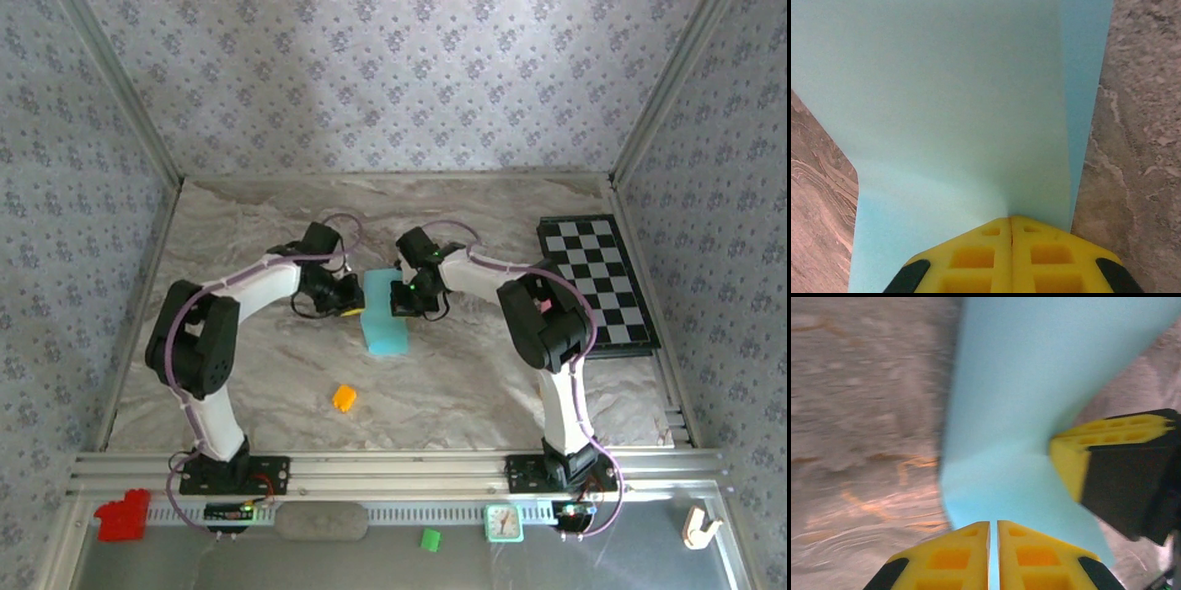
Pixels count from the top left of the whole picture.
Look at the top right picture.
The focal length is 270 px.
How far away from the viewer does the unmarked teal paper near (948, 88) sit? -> 8.6 cm
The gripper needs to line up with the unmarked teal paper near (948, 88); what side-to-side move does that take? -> Left by 2.1 cm
